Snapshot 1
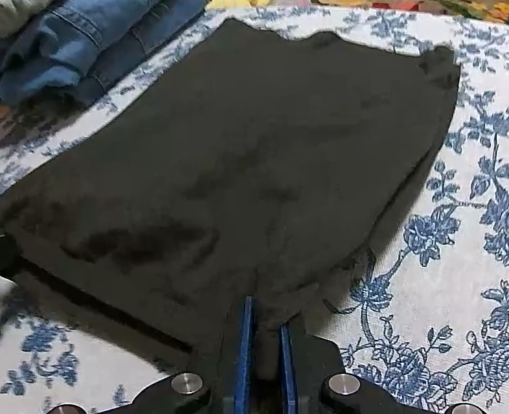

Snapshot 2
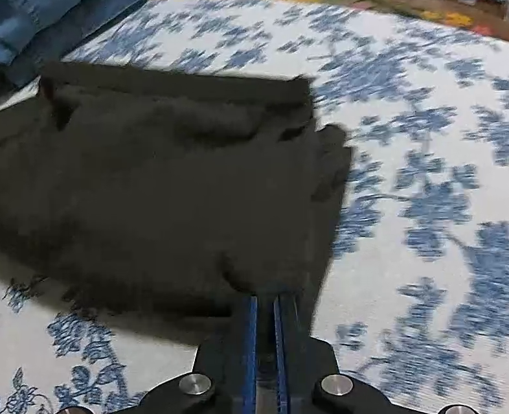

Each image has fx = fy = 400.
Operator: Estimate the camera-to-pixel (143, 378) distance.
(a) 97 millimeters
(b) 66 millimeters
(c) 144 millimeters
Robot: (c) 144 millimeters
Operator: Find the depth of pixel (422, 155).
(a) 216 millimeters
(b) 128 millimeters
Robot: (a) 216 millimeters
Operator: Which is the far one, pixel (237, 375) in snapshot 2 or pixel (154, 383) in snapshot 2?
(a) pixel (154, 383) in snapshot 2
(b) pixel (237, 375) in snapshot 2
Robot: (a) pixel (154, 383) in snapshot 2
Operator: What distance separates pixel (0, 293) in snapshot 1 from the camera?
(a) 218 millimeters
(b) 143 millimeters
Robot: (a) 218 millimeters
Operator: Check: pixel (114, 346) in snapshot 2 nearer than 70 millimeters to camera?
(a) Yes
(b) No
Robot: (b) No
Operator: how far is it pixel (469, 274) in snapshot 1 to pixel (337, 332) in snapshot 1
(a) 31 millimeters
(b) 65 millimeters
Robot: (b) 65 millimeters
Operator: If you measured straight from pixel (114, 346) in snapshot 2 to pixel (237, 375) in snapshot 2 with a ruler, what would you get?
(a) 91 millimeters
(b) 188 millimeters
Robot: (a) 91 millimeters
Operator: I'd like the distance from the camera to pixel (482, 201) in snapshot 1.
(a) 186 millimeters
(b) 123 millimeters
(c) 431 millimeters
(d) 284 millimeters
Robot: (a) 186 millimeters
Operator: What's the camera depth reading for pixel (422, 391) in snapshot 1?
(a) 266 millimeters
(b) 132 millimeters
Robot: (b) 132 millimeters
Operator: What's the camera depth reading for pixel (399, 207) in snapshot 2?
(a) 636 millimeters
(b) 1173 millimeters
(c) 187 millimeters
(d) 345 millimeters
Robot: (c) 187 millimeters
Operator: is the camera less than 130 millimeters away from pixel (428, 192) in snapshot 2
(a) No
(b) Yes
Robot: (a) No
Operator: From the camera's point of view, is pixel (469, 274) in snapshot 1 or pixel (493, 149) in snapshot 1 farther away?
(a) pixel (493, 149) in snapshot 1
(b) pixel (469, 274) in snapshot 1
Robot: (a) pixel (493, 149) in snapshot 1
